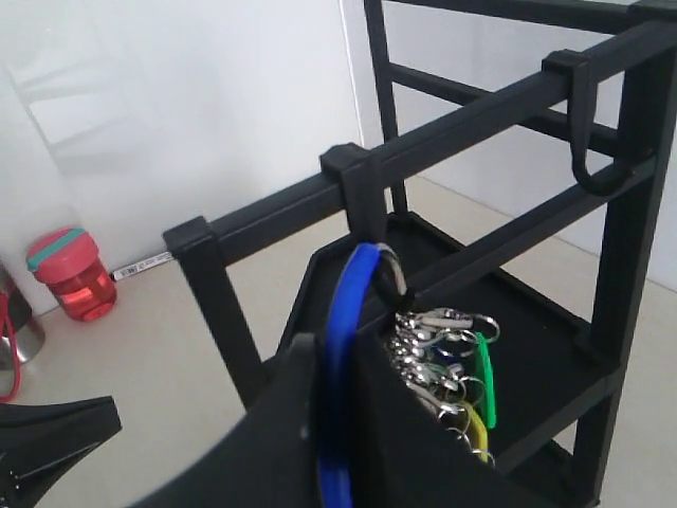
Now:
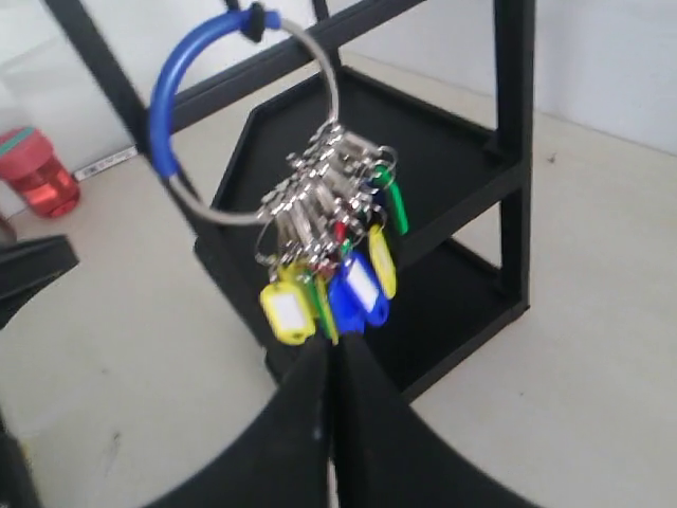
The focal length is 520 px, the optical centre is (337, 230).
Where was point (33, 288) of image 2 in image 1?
[72, 459]
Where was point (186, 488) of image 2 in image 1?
on the gripper
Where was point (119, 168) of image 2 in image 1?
[157, 271]
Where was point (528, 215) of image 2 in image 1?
[615, 414]
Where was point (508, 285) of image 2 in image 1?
[580, 475]
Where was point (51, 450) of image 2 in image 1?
out of view
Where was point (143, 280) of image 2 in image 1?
[172, 406]
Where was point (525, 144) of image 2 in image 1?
[623, 350]
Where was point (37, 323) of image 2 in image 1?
hidden
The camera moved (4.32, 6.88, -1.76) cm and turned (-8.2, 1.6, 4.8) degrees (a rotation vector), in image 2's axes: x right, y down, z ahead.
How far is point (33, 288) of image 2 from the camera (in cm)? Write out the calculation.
Same point in image 1: (72, 459)
Lens distortion: small
Corrected for the turn = (72, 459) rotated by (8.2, -1.6, -4.8) degrees = (85, 398)
Disparity in y = 398 − 288 = 110 px
Pixels from centre = 398 − 230 = 168 px
Depth = (focal length × move down − pixels from centre × move ahead) / disparity = (520 × 6.88 − 168 × (-1.76)) / 110 = (3577.6 − (-295.68)) / 110 = 3873.28 / 110 = 35.2 cm
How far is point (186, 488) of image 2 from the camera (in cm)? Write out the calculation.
Same point in image 1: it moves with the camera, so can't triangulate
Depth by eye ≈ 6.5 cm
